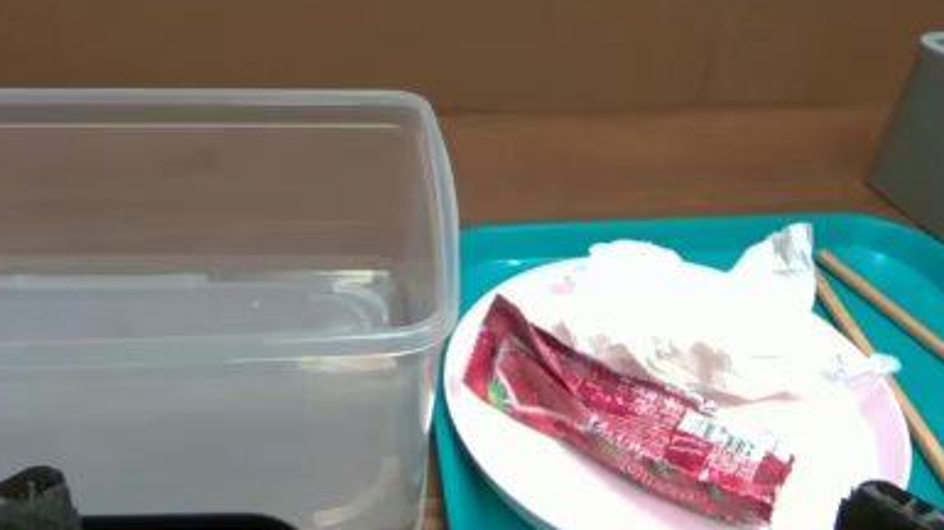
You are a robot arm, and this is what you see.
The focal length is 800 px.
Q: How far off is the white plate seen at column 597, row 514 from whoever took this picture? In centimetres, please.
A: 29.6 cm.
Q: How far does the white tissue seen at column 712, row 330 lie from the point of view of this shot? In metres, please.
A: 0.363 m.
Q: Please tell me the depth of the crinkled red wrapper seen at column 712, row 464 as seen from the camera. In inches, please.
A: 11.9 in.
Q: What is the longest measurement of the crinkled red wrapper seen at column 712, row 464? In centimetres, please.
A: 12.9 cm.
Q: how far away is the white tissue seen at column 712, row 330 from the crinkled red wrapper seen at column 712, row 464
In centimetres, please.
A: 7.7 cm.
